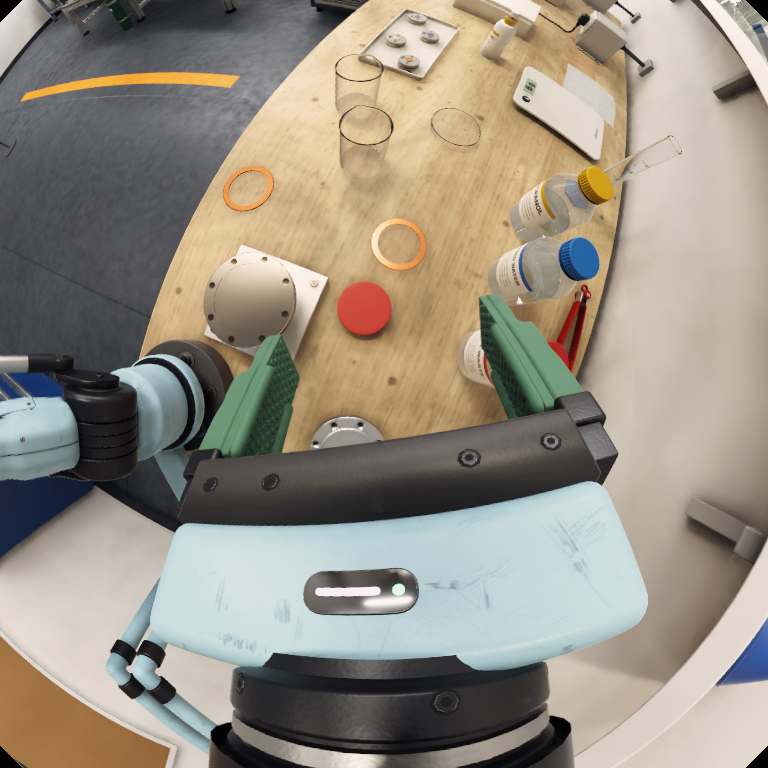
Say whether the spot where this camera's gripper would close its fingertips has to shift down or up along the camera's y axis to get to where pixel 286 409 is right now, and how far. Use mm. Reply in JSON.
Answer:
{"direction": "down", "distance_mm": 33}

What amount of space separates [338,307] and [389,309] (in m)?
0.069

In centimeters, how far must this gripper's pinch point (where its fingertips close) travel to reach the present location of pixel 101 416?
23.8

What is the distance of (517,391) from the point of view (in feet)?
0.336

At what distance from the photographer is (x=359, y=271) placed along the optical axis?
1.409 ft

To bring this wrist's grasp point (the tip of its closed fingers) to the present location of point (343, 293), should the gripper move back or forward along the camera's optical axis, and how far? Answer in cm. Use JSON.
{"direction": "forward", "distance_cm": 26.4}

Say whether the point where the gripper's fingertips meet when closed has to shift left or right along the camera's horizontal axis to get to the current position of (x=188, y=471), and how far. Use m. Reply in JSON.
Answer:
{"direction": "left", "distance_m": 0.061}

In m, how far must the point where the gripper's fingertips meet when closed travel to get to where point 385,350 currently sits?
0.299

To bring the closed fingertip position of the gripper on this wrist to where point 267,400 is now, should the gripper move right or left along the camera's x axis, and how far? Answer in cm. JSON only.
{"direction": "left", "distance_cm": 4.7}

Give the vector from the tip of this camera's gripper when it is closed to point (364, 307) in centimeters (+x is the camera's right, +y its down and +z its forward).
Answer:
(-2.6, -8.2, 27.0)

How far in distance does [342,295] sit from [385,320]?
0.068 meters

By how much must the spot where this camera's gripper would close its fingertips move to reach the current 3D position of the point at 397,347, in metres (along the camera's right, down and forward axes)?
(0.020, -0.030, 0.299)

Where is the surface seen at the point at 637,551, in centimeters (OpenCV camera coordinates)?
(31.4, 20.7, 26.6)

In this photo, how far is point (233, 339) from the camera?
0.337 m

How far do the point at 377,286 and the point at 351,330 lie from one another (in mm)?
70

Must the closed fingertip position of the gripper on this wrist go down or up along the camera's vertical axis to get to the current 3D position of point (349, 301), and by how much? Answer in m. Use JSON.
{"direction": "up", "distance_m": 0.089}

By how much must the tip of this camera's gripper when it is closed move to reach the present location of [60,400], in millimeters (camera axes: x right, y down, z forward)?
(-271, 36, 15)

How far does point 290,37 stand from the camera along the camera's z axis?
3.332ft

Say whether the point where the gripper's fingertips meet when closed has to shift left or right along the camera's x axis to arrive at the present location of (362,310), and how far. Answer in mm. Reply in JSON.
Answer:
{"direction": "left", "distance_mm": 29}

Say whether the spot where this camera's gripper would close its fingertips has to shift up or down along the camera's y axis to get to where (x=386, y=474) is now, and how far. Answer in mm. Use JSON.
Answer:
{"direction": "down", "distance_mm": 40}
